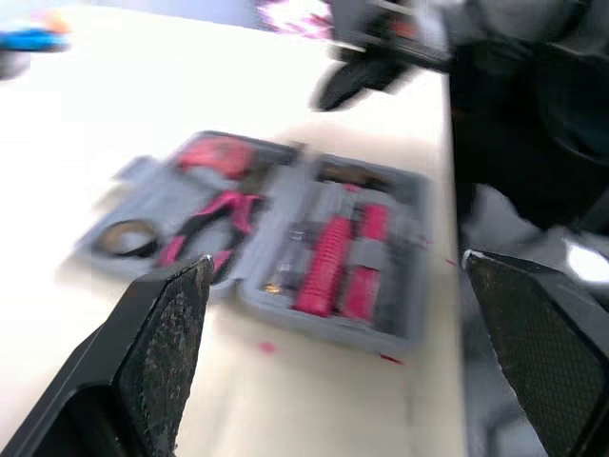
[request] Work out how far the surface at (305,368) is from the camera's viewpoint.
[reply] 0.218 m
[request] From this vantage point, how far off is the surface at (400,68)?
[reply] 0.322 m
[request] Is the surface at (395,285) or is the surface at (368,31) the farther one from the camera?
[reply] the surface at (368,31)
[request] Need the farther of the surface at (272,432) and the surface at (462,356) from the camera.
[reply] the surface at (462,356)
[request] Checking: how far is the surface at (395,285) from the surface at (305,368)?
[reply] 0.088 m
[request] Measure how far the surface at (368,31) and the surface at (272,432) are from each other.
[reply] 0.299 m
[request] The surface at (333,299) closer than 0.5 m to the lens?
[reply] yes
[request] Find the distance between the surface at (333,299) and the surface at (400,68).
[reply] 0.210 m
